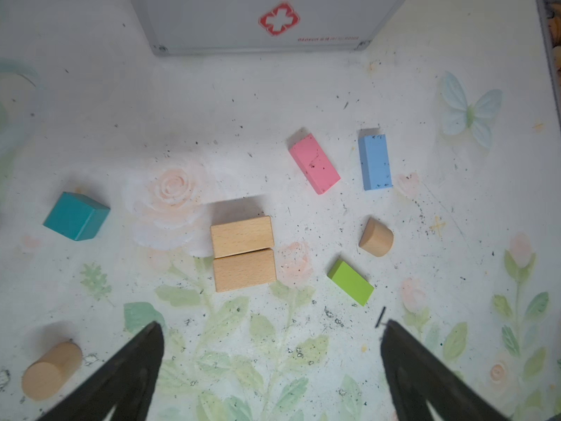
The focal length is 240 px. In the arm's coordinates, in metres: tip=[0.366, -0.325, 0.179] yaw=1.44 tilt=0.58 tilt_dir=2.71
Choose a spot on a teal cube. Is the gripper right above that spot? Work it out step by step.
Teal cube: at (76, 216)
Where the gripper would land: (244, 272)
Error right in the picture ≈ -0.143 m
Error up in the picture ≈ 0.050 m
Picture right, in the arm's axes = (cos(yaw), sin(yaw)) = (cos(1.44), sin(1.44)) = (0.130, 0.991)
Picture up, in the arm's axes = (-sin(yaw), cos(yaw)) = (-0.991, 0.130)
Move = error right × picture right + error up × picture up = -0.143 × (0.130, 0.991) + 0.050 × (-0.991, 0.130) = (-0.068, -0.135) m
Goal = tip + move = (0.366, -0.325) + (-0.068, -0.135) = (0.298, -0.460) m
Distance to move = √((-0.068)² + (-0.135)²) = 0.151 m
Lined up (within 0.02 m)? 0.151 ≥ 0.02, so no
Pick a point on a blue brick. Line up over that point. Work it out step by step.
Blue brick: at (374, 162)
Where the gripper would land: (244, 272)
Error right in the picture ≈ 0.154 m
Error up in the picture ≈ 0.110 m
Picture right, in the arm's axes = (cos(yaw), sin(yaw)) = (cos(1.44), sin(1.44)) = (0.130, 0.991)
Picture up, in the arm's axes = (-sin(yaw), cos(yaw)) = (-0.991, 0.130)
Move = error right × picture right + error up × picture up = 0.154 × (0.130, 0.991) + 0.110 × (-0.991, 0.130) = (-0.089, 0.167) m
Goal = tip + move = (0.366, -0.325) + (-0.089, 0.167) = (0.277, -0.158) m
Distance to move = √((-0.089)² + 0.167²) = 0.189 m
Lined up before moving (within 0.02 m)? 0.189 ≥ 0.02, so no
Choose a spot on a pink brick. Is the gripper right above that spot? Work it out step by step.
Pink brick: at (314, 164)
Where the gripper would land: (244, 272)
Error right in the picture ≈ 0.079 m
Error up in the picture ≈ 0.105 m
Picture right, in the arm's axes = (cos(yaw), sin(yaw)) = (cos(1.44), sin(1.44)) = (0.130, 0.991)
Picture up, in the arm's axes = (-sin(yaw), cos(yaw)) = (-0.991, 0.130)
Move = error right × picture right + error up × picture up = 0.079 × (0.130, 0.991) + 0.105 × (-0.991, 0.130) = (-0.094, 0.092) m
Goal = tip + move = (0.366, -0.325) + (-0.094, 0.092) = (0.272, -0.233) m
Distance to move = √((-0.094)² + 0.092²) = 0.132 m
Lined up (within 0.02 m)? 0.132 ≥ 0.02, so no
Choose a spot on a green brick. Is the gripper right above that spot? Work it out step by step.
Green brick: at (351, 282)
Where the gripper would land: (244, 272)
Error right in the picture ≈ 0.123 m
Error up in the picture ≈ -0.019 m
Picture right, in the arm's axes = (cos(yaw), sin(yaw)) = (cos(1.44), sin(1.44)) = (0.130, 0.991)
Picture up, in the arm's axes = (-sin(yaw), cos(yaw)) = (-0.991, 0.130)
Move = error right × picture right + error up × picture up = 0.123 × (0.130, 0.991) + (-0.019) × (-0.991, 0.130) = (0.035, 0.119) m
Goal = tip + move = (0.366, -0.325) + (0.035, 0.119) = (0.401, -0.206) m
Distance to move = √(0.035² + 0.119²) = 0.124 m
Lined up (within 0.02 m)? 0.124 ≥ 0.02, so no
